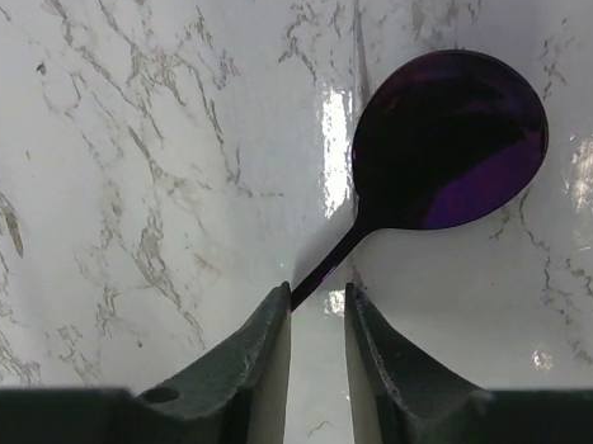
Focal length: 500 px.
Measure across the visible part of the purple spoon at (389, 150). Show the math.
Actual size ≈ 3.2 cm
Opposite edges: (367, 105), (428, 229)
Apparent size = √((428 − 367)² + (229 − 105)²) = 138 px
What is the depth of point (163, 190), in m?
0.159
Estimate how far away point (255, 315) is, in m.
0.120
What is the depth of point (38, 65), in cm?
15.5
